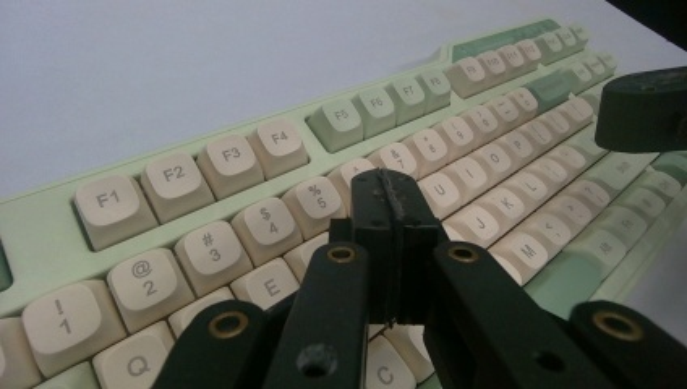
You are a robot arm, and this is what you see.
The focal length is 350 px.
What's the camera depth reading for the point at (405, 336), in m?
0.102 m
Is distance camera to the point at (266, 230) smaller than 0.086 m?
no
does the point at (483, 54) sit closer to the lens than the point at (251, 284) does
no
